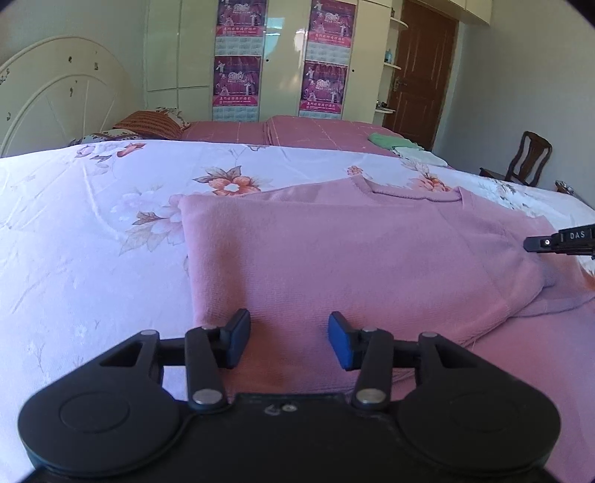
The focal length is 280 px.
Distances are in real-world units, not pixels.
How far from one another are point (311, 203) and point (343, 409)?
0.762ft

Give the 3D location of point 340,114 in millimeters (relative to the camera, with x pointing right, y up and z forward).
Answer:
(448, 1241, 2254)

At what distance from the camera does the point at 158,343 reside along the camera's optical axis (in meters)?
0.089

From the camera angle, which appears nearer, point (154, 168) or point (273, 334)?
point (273, 334)

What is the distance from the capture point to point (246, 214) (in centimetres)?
23.1

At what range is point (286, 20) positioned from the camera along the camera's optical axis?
64.99 inches

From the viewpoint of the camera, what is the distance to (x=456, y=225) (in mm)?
268

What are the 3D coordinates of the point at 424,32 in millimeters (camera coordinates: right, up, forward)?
(1508, 2469, 2094)

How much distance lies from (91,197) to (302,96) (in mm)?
2279

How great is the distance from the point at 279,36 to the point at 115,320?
2.398 m

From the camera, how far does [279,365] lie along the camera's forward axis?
137mm

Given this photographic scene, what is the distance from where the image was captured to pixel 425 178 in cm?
38.5

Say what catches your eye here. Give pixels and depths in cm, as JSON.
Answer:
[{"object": "pink knitted sweater", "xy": [353, 253], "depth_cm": 21.6}, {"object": "flowered bed sheet", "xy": [93, 230], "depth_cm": 20.3}]

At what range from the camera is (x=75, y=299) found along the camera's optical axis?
5.78 inches

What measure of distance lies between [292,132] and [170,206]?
1.318 metres

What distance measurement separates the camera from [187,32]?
1.561 meters

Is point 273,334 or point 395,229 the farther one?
point 395,229

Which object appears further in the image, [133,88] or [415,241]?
[133,88]
